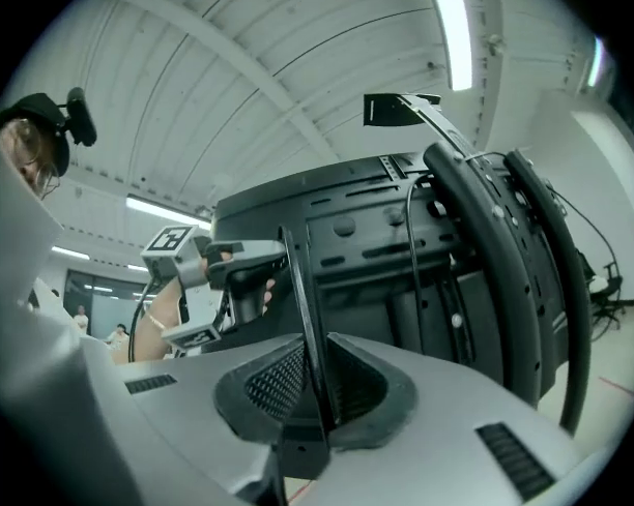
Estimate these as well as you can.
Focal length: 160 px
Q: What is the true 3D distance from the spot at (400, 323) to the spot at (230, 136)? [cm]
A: about 170.1 cm
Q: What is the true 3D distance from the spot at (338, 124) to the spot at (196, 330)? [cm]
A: about 175.0 cm
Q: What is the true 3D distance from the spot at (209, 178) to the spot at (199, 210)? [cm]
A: about 50.5 cm
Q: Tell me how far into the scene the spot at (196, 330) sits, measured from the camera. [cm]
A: about 12.1 cm
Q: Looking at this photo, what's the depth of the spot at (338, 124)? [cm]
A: about 124.3 cm
